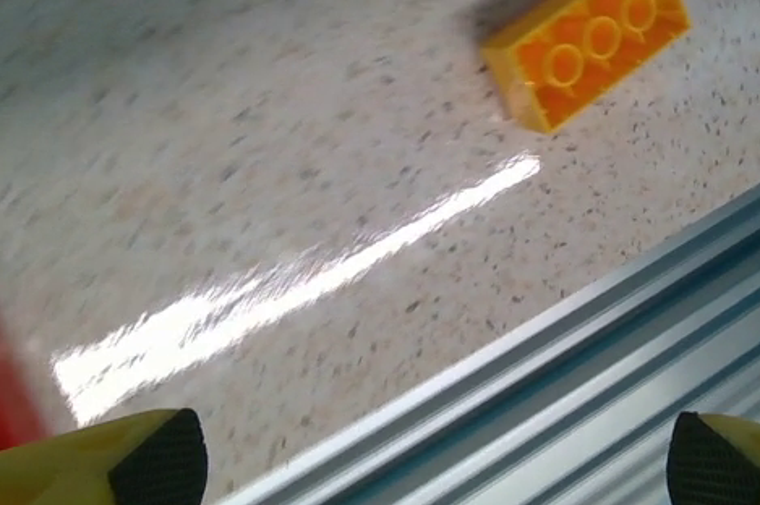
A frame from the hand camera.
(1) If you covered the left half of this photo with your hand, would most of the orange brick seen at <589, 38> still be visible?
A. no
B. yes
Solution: B
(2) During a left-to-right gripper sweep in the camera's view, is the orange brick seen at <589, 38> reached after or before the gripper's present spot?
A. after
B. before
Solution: A
